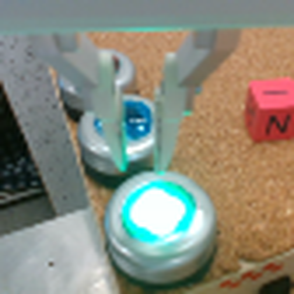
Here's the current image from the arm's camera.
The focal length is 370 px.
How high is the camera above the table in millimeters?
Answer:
222 millimeters.
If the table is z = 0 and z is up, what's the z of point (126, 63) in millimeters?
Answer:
38 millimeters.
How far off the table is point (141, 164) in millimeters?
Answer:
27 millimeters.
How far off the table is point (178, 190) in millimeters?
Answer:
38 millimeters.
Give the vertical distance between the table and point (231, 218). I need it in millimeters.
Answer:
0 millimeters.
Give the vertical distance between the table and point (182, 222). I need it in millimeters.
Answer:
39 millimeters.
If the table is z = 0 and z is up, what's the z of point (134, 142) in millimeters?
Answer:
40 millimeters.
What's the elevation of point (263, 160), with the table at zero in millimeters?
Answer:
0 millimeters.
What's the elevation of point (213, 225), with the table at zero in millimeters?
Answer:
33 millimeters.
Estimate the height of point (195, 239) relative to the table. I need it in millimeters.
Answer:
35 millimeters.
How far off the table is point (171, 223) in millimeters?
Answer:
39 millimeters.
